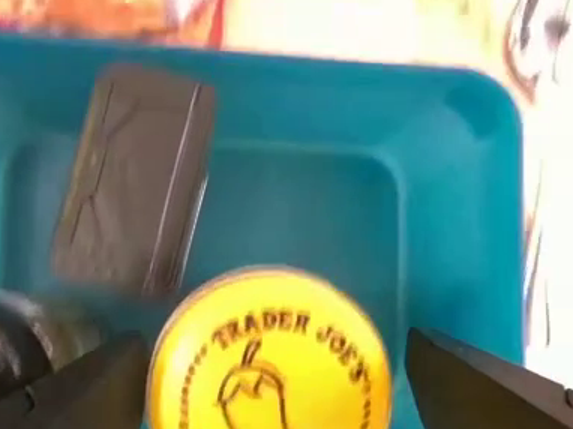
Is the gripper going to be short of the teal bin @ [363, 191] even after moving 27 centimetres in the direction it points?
no
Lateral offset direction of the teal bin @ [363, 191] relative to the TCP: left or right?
right
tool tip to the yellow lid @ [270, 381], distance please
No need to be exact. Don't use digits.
two centimetres
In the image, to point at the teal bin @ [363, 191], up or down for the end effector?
up
